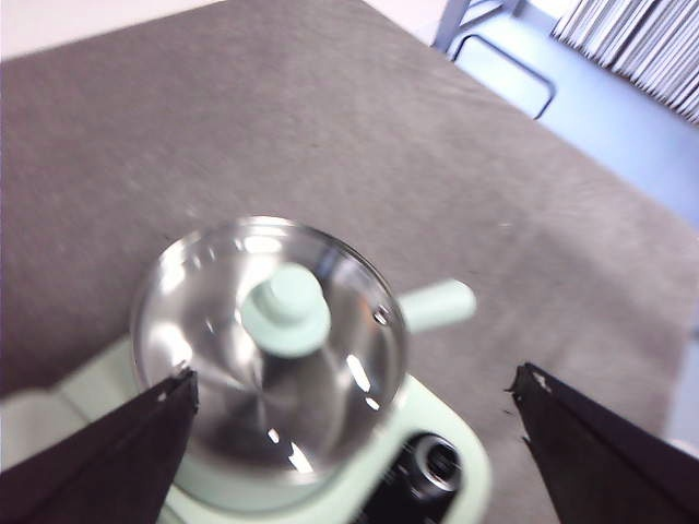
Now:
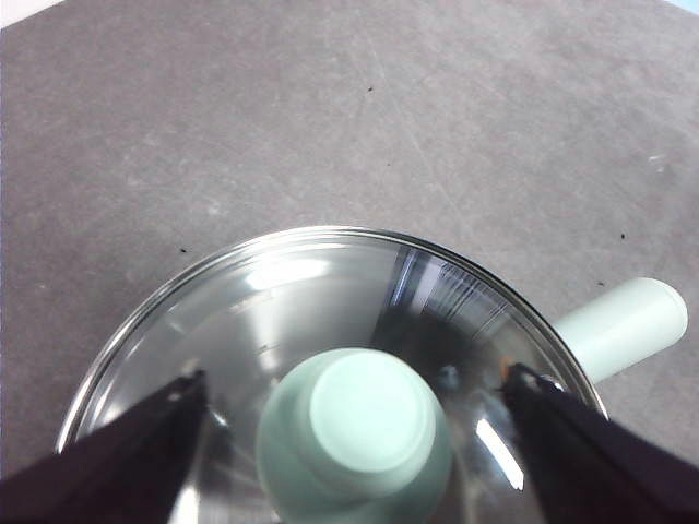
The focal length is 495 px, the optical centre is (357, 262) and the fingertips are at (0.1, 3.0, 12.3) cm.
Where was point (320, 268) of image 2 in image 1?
[276, 246]
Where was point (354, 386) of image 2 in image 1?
[290, 279]
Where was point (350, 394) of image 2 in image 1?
[288, 281]
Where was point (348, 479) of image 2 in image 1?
[283, 309]
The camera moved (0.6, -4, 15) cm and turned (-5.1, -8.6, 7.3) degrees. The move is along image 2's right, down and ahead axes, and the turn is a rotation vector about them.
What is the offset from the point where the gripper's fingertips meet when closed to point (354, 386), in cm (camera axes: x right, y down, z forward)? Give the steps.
In image 1: (290, 279)
Lens distortion: small
With the camera's turn undone = (290, 279) rotated by (5.1, 8.6, -7.3) degrees = (364, 239)
Parallax in y = 239 − 386 = -147 px
Pixels from centre = 239 − 262 = -23 px
Depth = (focal length × move down − pixels from centre × move ahead) ÷ parallax = (495 × (-4) − (-23) × 15) ÷ (-147) = (-1980 − (-345)) ÷ (-147) = -1635 ÷ (-147) = 11.1 cm
Right of the camera = (x − centre x) × depth ÷ focal length = (354 − 357) × 11.1 ÷ 495 = -0.1 cm
Down from the camera = (y − centre y) × depth ÷ focal length = (386 − 262) × 11.1 ÷ 495 = 2.8 cm
From the fingertips = (right, down, depth) − fingertips = (-0.1, 2.8, 11.1) − (0.1, 3.0, 12.3) = (-0.2, -0.2, -1.2) cm
Would the fingertips close on that exact spot? yes
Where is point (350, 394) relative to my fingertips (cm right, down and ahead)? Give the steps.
In image 1: (288, 281)
Lens distortion: small
With the camera's turn undone = (288, 281) rotated by (5.1, 8.6, -7.3) degrees = (363, 241)
Parallax in y = 241 − 394 = -153 px
Pixels from centre = 241 − 262 = -21 px
Depth = (focal length × move down − pixels from centre × move ahead) ÷ parallax = (495 × (-4) − (-21) × 15) ÷ (-153) = (-1980 − (-315)) ÷ (-153) = -1665 ÷ (-153) = 10.9 cm
Right of the camera = (x − centre x) × depth ÷ focal length = (350 − 357) × 10.9 ÷ 495 = -0.2 cm
Down from the camera = (y − centre y) × depth ÷ focal length = (394 − 262) × 10.9 ÷ 495 = 2.9 cm
From the fingertips = (right, down, depth) − fingertips = (-0.2, 2.9, 10.9) − (0.1, 3.0, 12.3) = (-0.3, -0.1, -1.4) cm
Would the fingertips close on that exact spot? yes
